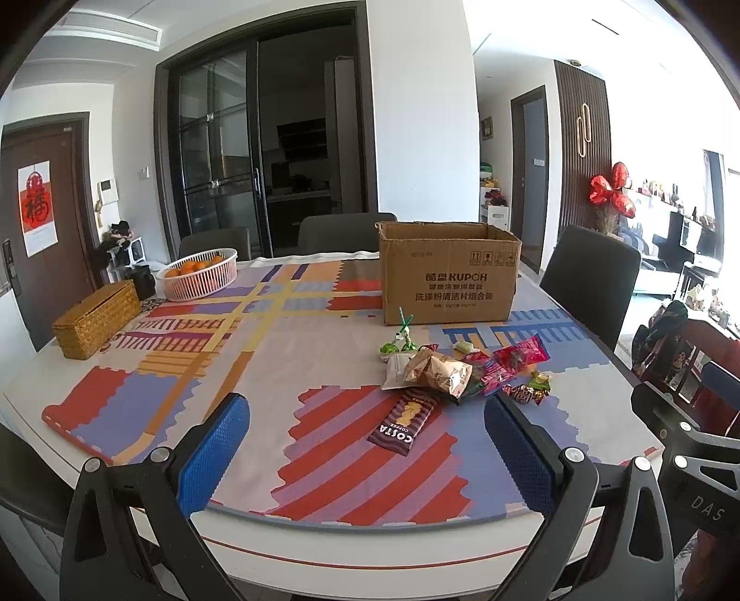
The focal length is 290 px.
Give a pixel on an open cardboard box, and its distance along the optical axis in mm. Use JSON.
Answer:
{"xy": [448, 273], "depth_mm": 433}

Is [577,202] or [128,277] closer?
[128,277]

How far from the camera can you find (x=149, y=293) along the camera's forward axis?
709mm

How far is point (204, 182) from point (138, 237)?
731 mm

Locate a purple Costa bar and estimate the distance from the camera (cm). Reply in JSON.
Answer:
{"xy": [403, 427], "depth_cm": 28.4}

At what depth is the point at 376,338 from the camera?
0.457 meters

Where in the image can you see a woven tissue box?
(94, 318)

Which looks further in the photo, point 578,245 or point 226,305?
point 578,245

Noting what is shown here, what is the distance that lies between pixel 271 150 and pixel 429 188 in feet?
9.174

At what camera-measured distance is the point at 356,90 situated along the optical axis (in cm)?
130.2

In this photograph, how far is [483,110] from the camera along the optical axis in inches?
133.70

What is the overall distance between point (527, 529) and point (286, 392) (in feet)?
1.048

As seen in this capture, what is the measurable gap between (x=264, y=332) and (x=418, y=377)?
29.9cm

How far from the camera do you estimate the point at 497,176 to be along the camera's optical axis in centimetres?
348.6

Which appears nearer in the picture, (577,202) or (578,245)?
(578,245)

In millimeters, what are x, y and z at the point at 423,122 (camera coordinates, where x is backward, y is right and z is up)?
(-1296, 316, 1068)

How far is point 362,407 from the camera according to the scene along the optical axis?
325 mm

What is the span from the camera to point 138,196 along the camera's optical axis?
1.519 m

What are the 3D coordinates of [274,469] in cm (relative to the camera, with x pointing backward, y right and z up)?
(-24.6, -9.2, -15.7)

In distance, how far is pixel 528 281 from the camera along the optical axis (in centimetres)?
63.8
